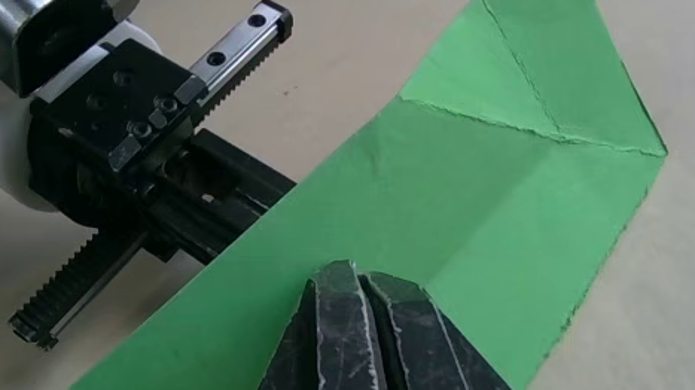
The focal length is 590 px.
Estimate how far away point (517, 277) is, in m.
0.13
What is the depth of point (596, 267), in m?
0.13
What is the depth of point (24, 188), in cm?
18.5
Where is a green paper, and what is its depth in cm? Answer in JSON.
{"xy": [491, 188], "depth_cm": 13.8}
